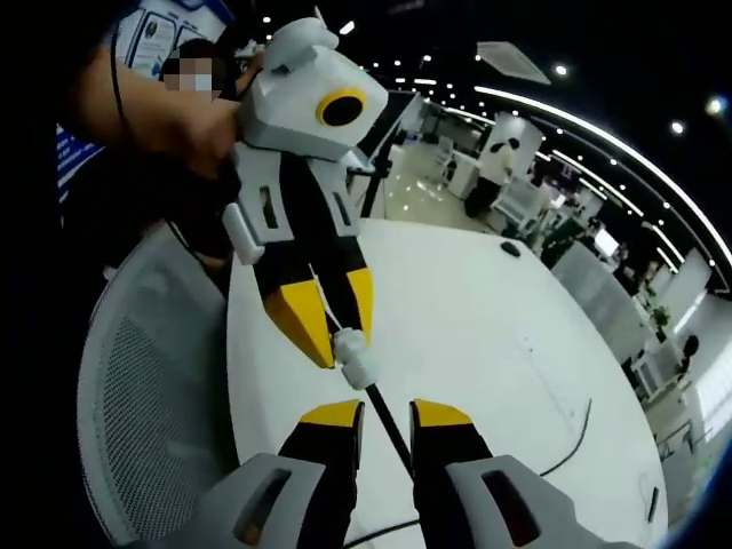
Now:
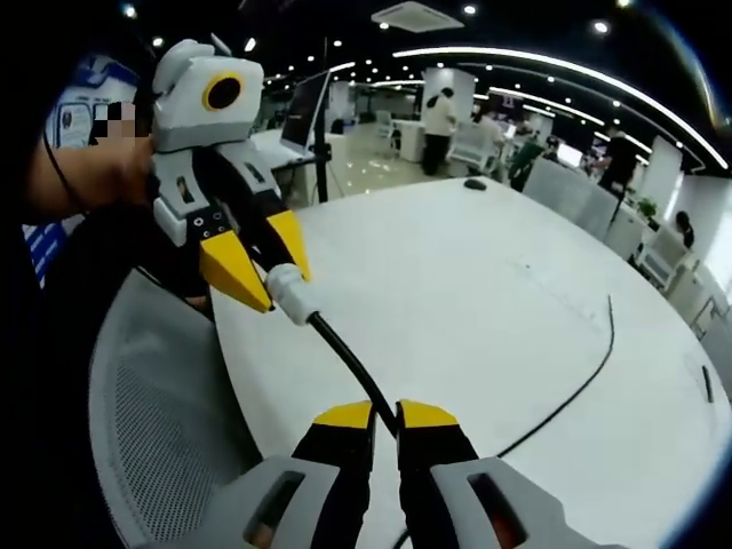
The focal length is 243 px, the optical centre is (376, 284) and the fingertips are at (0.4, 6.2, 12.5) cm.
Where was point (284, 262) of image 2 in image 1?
[354, 327]
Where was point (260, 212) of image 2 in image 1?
[341, 263]
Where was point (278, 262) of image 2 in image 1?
[348, 325]
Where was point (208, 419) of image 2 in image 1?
[194, 392]
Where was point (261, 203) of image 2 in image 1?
[344, 251]
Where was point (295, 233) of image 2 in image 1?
[368, 294]
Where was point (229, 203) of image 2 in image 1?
[310, 235]
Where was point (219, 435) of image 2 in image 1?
[200, 411]
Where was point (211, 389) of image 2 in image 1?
[204, 363]
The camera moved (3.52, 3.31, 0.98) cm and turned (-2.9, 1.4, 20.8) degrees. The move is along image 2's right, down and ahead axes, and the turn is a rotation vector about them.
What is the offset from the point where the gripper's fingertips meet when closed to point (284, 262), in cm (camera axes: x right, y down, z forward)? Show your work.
In image 1: (354, 327)
Lens distortion: too large to triangulate
Depth: about 13.2 cm
Right of the camera: about -5.3 cm
Down from the camera: about -1.3 cm
From the fingertips = (right, down, depth) - fingertips = (-5.3, -1.3, 13.2) - (0.4, 6.2, 12.5) = (-5.7, -7.5, 0.7) cm
Between the fingers? no
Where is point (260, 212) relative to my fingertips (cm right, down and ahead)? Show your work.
In image 1: (341, 263)
Lens distortion: too large to triangulate
Depth: about 13.2 cm
Right of the camera: about -7.2 cm
Down from the camera: about -4.4 cm
From the fingertips = (right, down, depth) - fingertips = (-7.2, -4.4, 13.2) - (0.4, 6.2, 12.5) = (-7.6, -10.6, 0.7) cm
Between the fingers? no
